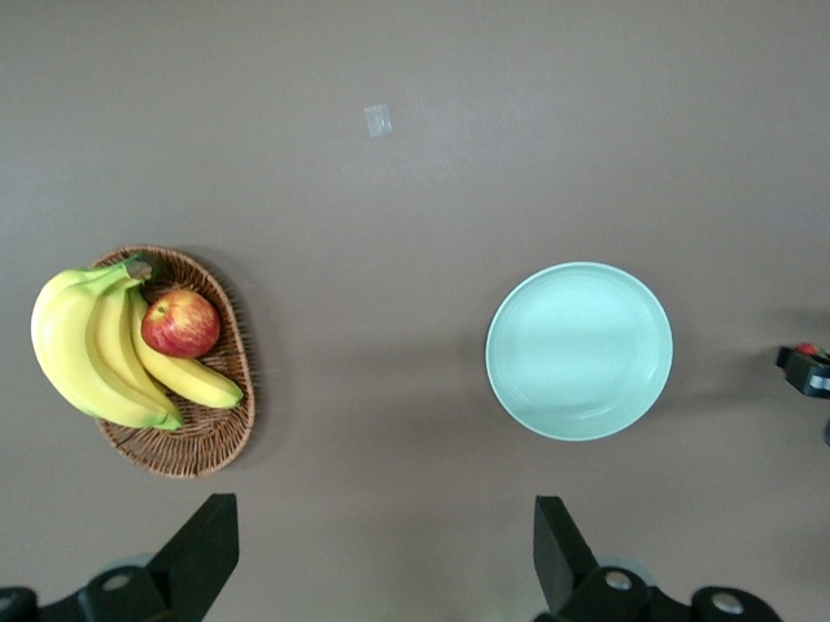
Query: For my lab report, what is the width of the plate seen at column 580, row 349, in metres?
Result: 0.20 metres.
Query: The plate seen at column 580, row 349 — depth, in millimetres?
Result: 557 millimetres.
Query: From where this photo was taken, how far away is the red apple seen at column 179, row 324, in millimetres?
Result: 520 millimetres.
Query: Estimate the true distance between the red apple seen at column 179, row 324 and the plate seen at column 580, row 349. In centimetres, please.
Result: 43 centimetres.
